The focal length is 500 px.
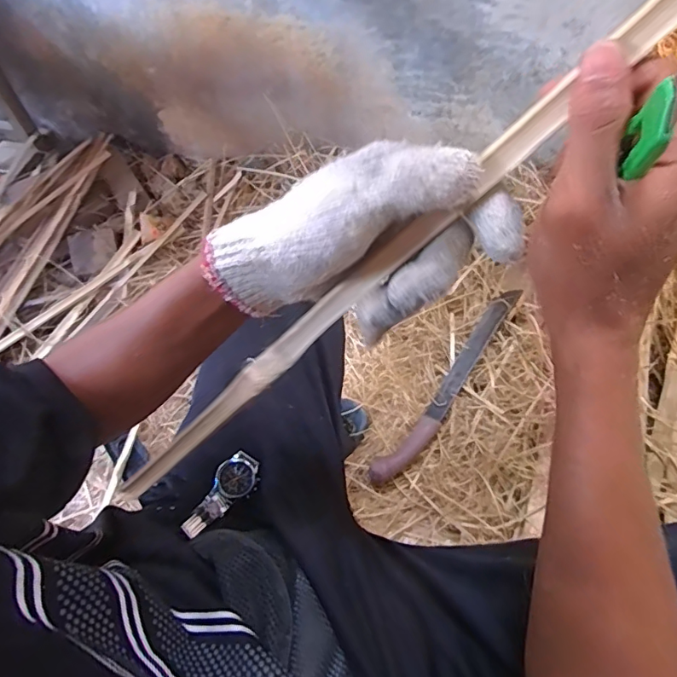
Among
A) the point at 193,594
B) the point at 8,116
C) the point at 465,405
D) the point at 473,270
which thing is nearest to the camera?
the point at 193,594

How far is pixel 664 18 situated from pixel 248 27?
877mm

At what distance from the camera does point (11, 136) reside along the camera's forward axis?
4.308 feet

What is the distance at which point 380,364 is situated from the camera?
894 millimetres

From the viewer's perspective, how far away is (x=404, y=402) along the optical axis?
84.3 centimetres

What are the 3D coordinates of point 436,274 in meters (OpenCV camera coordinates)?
(0.047, -0.031, 0.238)

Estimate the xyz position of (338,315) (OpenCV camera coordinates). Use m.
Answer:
(0.000, -0.013, 0.279)

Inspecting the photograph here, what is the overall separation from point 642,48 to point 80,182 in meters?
1.22

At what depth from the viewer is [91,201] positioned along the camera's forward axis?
1166mm

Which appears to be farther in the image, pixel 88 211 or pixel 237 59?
pixel 88 211

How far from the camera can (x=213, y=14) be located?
0.89 m

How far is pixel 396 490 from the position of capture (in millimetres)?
812

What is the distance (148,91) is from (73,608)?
1100 millimetres

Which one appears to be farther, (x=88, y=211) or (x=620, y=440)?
(x=88, y=211)

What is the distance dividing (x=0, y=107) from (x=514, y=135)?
1.48 metres

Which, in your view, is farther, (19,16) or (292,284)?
(19,16)

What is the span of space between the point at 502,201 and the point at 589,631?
0.667ft

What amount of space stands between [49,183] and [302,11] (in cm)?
72.5

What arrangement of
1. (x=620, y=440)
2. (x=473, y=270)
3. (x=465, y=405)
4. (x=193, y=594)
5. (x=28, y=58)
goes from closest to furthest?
(x=620, y=440) < (x=193, y=594) < (x=465, y=405) < (x=473, y=270) < (x=28, y=58)

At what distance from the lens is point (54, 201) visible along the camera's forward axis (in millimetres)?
1133

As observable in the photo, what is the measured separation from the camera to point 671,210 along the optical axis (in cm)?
18.5

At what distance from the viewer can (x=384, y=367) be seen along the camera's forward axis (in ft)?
2.92

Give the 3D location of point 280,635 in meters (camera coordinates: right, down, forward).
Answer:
(-0.044, 0.226, 0.376)
